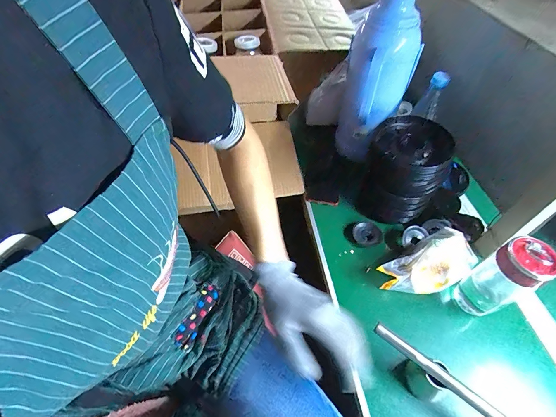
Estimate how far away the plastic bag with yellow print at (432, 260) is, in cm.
55.2
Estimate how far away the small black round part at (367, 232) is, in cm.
61.8
